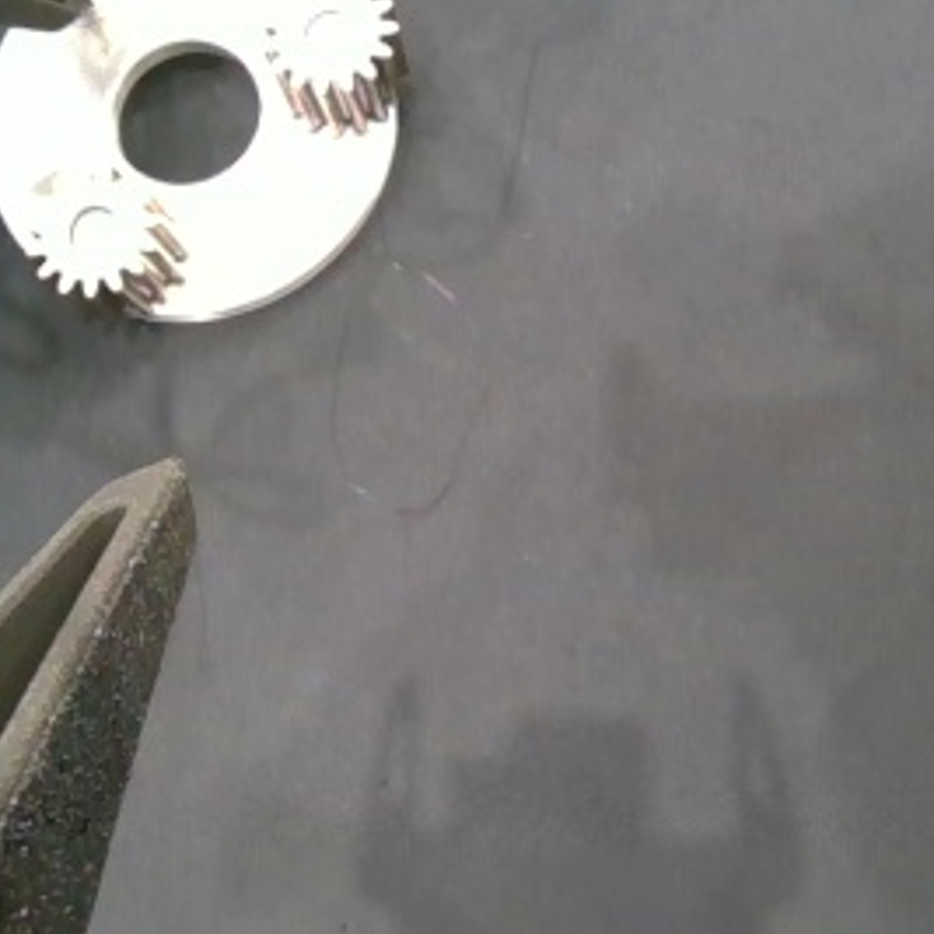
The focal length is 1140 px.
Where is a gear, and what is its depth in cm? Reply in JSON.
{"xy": [334, 50], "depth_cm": 35.8}
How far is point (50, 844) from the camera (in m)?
0.09
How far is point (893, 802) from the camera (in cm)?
34.0
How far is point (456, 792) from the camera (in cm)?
34.7
